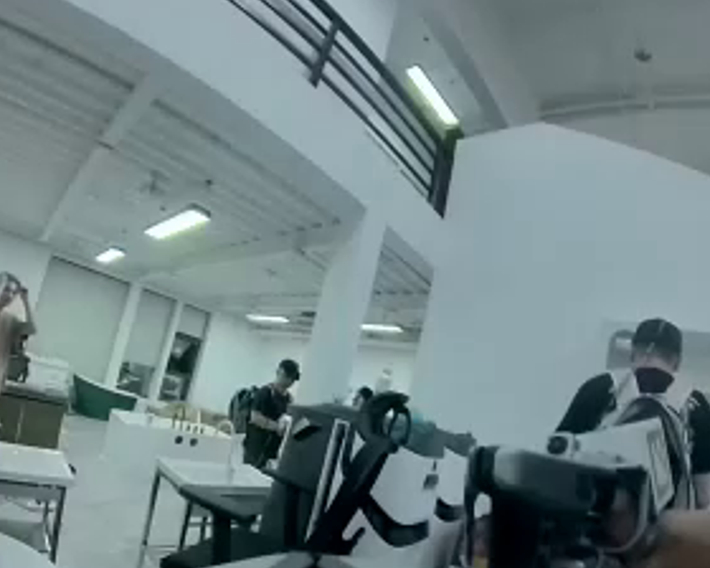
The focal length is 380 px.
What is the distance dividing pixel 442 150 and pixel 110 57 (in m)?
2.788

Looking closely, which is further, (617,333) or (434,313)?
(434,313)

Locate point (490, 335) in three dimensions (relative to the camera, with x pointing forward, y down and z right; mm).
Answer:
(2783, 357, 1009)

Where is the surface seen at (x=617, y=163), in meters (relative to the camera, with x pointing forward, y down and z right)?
(2.689, -0.978, 1.946)

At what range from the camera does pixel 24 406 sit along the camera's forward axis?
99.89 inches

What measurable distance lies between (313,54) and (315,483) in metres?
2.575

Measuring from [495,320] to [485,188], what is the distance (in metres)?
1.216

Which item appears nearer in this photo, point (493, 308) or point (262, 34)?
point (262, 34)

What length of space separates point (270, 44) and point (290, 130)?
0.495m

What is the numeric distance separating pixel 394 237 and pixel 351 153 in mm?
717

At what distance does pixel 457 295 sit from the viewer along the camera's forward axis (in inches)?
121.72

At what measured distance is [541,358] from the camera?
248.5 centimetres

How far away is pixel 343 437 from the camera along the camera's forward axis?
1453mm

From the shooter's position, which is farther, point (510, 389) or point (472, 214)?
point (472, 214)

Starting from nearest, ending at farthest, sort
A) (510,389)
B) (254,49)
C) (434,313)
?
1. (254,49)
2. (510,389)
3. (434,313)

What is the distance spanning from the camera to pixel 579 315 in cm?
245.2

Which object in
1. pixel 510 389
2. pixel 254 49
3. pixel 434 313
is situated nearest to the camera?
pixel 254 49

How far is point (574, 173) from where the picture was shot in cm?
288.8

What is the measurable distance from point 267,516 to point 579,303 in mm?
2376

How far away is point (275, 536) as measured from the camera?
141.8cm

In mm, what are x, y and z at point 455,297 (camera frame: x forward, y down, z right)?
(3100, 97, 807)

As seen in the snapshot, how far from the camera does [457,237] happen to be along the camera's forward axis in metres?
3.326

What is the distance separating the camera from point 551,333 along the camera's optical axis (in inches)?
99.32
